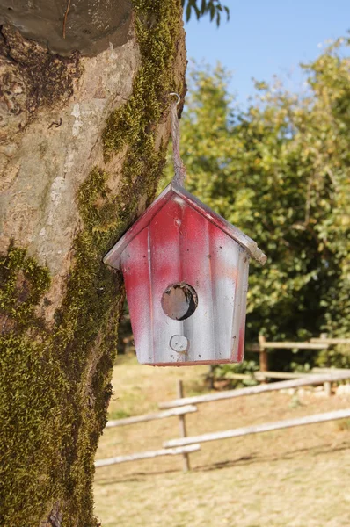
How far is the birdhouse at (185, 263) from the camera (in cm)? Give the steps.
Endpoints: (173, 183), (173, 366)
Real size ≈ 20.2 cm
Apparent size = 366 − 183 = 183 px
Focal length ≈ 1030 px
Depth = focal length × real size / apparent size = 1030 × 20.2 / 183 = 113.7 cm
